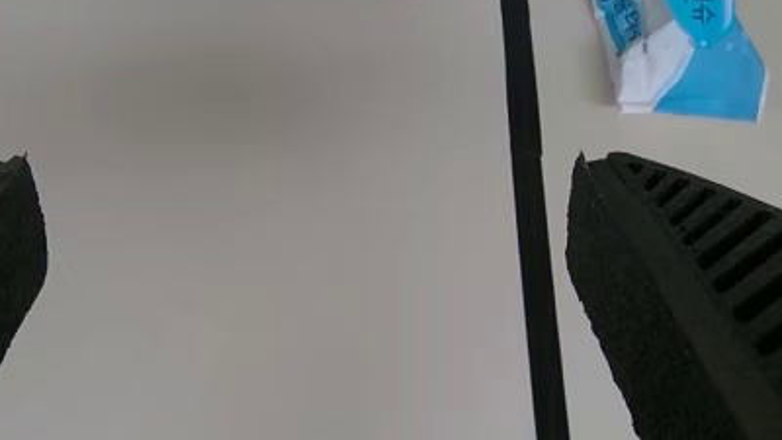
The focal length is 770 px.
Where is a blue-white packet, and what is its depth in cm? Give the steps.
Location: (683, 55)
Opposite edges: (605, 41), (734, 7)
Size in the image = √((734 - 605)² + (41 - 7)²) = 133 px
Real size ≈ 7.7 cm
Distance = focal length × real size / size in the image = 770 × 7.7 / 133 = 44.6 cm
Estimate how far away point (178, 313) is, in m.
0.429
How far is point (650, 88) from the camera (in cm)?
45.9
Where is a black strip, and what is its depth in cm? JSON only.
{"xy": [513, 0], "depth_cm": 52.1}
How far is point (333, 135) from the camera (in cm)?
47.6
